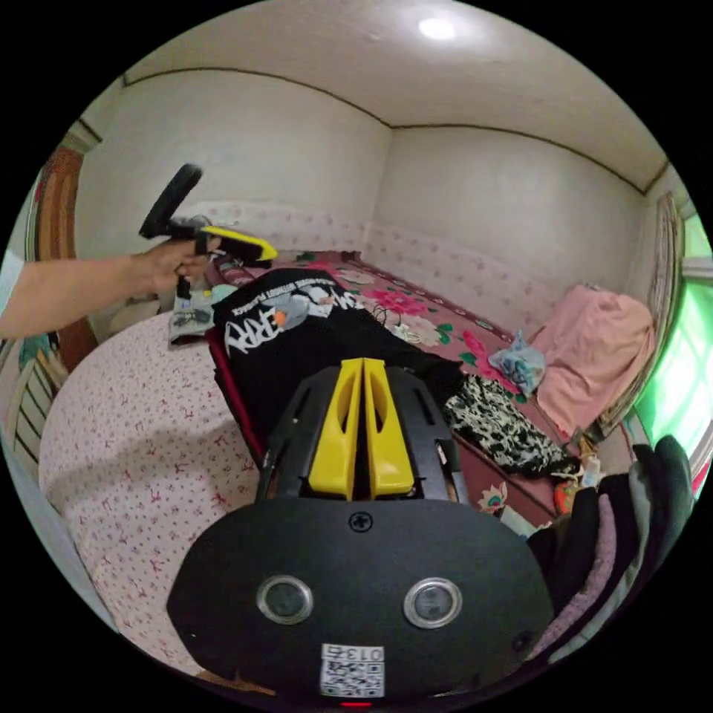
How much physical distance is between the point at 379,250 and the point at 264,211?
56.99 inches

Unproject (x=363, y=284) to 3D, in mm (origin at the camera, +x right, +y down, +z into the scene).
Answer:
(62, -663, 1721)

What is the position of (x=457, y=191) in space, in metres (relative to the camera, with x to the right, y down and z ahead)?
(1.022, -1.702, 1.520)

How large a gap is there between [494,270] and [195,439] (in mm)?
2238

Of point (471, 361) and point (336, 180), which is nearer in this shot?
point (471, 361)

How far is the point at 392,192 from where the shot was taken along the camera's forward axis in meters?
2.008

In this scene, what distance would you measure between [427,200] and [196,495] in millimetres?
2697

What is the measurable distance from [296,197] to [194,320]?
1.860 m

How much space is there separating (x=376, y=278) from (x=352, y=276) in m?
0.301

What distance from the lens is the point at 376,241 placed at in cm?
239.1

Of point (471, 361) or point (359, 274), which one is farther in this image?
point (359, 274)

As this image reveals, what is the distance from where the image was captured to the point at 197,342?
518 millimetres

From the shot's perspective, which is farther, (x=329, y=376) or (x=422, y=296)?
(x=422, y=296)

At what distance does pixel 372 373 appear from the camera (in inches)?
4.11

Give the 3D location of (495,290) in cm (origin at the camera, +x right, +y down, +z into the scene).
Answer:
(128.5, -65.4, 160.5)

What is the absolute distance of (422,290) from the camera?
209.1cm

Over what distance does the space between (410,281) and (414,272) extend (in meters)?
0.112

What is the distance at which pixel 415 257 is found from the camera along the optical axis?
2099 millimetres

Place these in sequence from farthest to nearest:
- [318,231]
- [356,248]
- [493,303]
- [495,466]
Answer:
1. [356,248]
2. [318,231]
3. [493,303]
4. [495,466]

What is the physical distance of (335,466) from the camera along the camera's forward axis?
0.063 m

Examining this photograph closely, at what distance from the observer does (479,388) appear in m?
0.738

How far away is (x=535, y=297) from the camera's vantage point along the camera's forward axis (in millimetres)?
1346

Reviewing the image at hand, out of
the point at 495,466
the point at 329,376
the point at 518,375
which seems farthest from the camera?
the point at 518,375
